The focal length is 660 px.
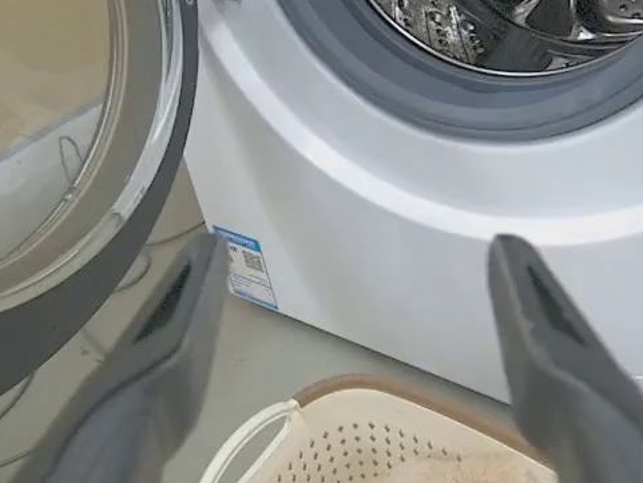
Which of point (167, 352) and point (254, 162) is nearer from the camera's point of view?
point (167, 352)

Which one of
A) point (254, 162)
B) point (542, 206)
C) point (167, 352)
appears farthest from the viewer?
point (254, 162)

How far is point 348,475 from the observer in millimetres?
571

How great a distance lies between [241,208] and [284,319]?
183mm

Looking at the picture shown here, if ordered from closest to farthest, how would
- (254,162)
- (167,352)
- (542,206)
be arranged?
(167,352) < (542,206) < (254,162)

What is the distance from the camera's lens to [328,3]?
0.520 m

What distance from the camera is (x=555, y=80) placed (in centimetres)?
44.3

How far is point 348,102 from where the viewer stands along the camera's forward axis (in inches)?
21.39

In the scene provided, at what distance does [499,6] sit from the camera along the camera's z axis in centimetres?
79.7

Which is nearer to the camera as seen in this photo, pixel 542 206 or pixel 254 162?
pixel 542 206

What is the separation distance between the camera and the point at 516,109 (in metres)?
0.459

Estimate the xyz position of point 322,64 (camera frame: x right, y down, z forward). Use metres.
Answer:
(0.001, -0.147, 0.537)

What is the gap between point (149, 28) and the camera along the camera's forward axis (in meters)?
0.499

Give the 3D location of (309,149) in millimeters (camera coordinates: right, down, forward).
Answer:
(-11, -83, 583)

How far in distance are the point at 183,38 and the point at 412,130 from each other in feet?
0.647

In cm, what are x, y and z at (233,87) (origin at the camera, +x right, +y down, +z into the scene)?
(-7.8, -13.8, 58.2)

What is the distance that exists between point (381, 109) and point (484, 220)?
0.402 ft

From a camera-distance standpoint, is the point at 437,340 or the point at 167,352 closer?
the point at 167,352

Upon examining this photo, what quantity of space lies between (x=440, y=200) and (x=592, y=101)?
158 mm

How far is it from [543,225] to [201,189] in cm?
37.0

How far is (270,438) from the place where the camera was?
658 millimetres

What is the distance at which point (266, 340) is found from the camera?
792 millimetres

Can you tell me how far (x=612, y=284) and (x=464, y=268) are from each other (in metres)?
0.122
